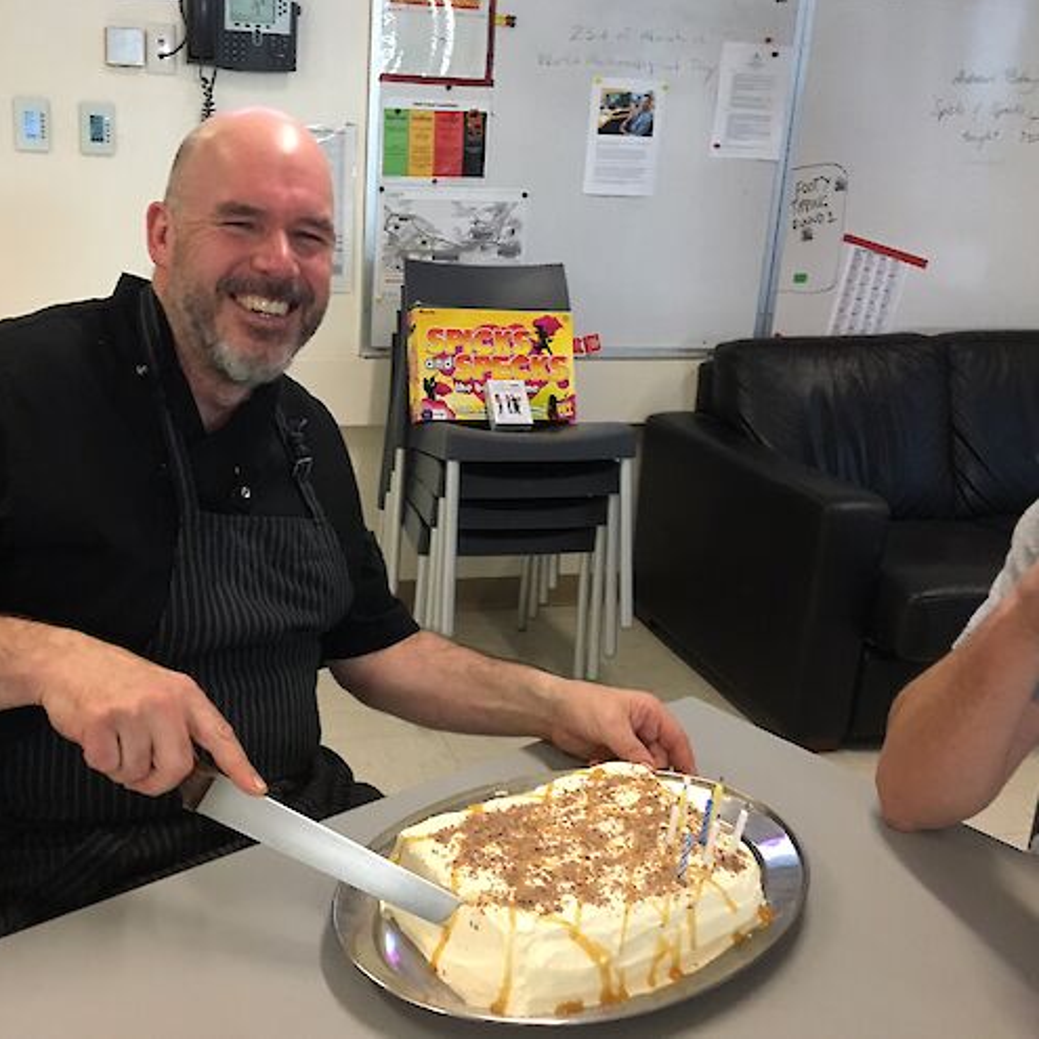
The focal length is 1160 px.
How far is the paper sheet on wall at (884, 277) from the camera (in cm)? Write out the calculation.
Edges: (853, 233), (836, 335)
Actual size ≈ 30.1 cm
Size in the image = √((853 - 836)² + (335 - 233)²) = 103 px
Depth = focal length · actual size / size in the image = 1160 · 30.1 / 103 = 339.0 cm
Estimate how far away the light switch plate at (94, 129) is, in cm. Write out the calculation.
Edges: (96, 102), (96, 155)
Actual size ≈ 13.0 cm
Size in the image = 155 - 102 = 53 px
Depth = focal length · actual size / size in the image = 1160 · 13.0 / 53 = 284.5 cm
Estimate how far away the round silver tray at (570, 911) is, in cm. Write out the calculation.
Edges: (340, 944), (798, 845)
Actual size ≈ 32.5 cm
Size in the image = √((798 - 340)² + (944 - 845)²) = 469 px
Depth = focal length · actual size / size in the image = 1160 · 32.5 / 469 = 80.4 cm
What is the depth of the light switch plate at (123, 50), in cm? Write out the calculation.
Edges: (125, 26), (125, 68)
Actual size ≈ 10.2 cm
Size in the image = 68 - 26 = 42 px
Depth = focal length · actual size / size in the image = 1160 · 10.2 / 42 = 281.7 cm
